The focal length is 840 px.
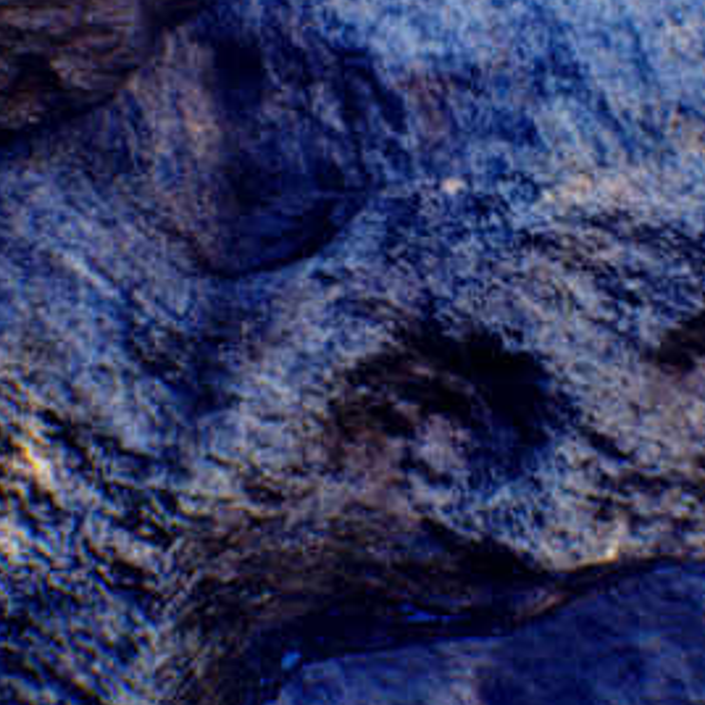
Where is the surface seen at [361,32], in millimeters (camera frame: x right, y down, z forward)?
(32, -999, 2547)

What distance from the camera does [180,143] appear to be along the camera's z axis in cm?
253

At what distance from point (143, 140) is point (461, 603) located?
1.56m

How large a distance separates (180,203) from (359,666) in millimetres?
2563

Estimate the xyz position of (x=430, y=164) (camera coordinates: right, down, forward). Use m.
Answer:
(0.23, -0.54, 2.34)

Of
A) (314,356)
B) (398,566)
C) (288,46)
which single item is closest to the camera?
(314,356)

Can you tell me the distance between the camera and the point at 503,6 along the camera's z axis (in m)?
2.51

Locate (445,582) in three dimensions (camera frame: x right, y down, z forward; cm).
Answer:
(27, 60, 237)

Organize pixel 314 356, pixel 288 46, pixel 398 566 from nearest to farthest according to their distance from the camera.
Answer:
pixel 314 356, pixel 398 566, pixel 288 46

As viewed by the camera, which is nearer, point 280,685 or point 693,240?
point 693,240

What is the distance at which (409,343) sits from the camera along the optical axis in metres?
2.26

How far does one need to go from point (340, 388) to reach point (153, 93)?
1048 millimetres

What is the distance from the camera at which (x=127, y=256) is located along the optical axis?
7.41 feet

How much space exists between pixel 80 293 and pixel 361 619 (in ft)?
3.86

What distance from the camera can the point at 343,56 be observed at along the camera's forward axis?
2530 millimetres

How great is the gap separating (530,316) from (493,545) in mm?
598

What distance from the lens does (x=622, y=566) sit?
98.3 inches

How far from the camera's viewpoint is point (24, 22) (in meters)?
2.03

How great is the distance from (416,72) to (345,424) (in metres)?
1.07

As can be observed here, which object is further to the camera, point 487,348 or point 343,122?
point 343,122

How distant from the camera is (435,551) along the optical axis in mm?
2284

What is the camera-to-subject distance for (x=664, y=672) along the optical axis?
3.74 metres

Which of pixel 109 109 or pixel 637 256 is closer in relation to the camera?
pixel 637 256
